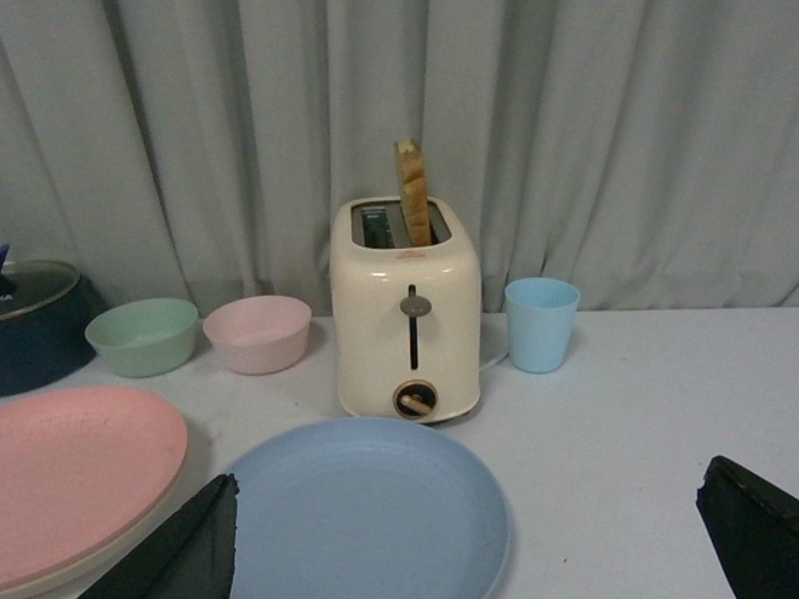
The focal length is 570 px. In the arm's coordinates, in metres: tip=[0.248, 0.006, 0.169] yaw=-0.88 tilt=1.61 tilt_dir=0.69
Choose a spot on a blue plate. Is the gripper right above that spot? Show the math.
Blue plate: at (358, 536)
Going straight down, the gripper lands: below the picture
Gap right in the picture ≈ -0.047 m
Gap up in the picture ≈ 0.226 m
Picture right, in the arm's axes = (cos(yaw), sin(yaw)) = (cos(-0.88), sin(-0.88)) = (0.637, -0.771)
Picture up, in the arm's axes = (-sin(yaw), cos(yaw)) = (0.771, 0.637)
Move = gap right × picture right + gap up × picture up = -0.047 × (0.637, -0.771) + 0.226 × (0.771, 0.637) = (0.144, 0.180) m
New position = tip + move = (0.248, 0.006) + (0.144, 0.180) = (0.392, 0.186) m
Distance to move = √(0.144² + 0.180²) = 0.231 m
Lined up (within 0.02 m)? 0.231 ≥ 0.02, so no
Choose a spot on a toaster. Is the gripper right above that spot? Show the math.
Toaster: at (375, 332)
Going straight down, the gripper lands: below the picture
Gap right in the picture ≈ -0.034 m
Gap up in the picture ≈ 0.345 m
Picture right, in the arm's axes = (cos(yaw), sin(yaw)) = (cos(-0.88), sin(-0.88)) = (0.637, -0.771)
Picture up, in the arm's axes = (-sin(yaw), cos(yaw)) = (0.771, 0.637)
Move = gap right × picture right + gap up × picture up = -0.034 × (0.637, -0.771) + 0.345 × (0.771, 0.637) = (0.244, 0.246) m
New position = tip + move = (0.248, 0.006) + (0.244, 0.246) = (0.492, 0.252) m
Distance to move = √(0.244² + 0.246²) = 0.346 m
Lined up (within 0.02 m)? 0.346 ≥ 0.02, so no
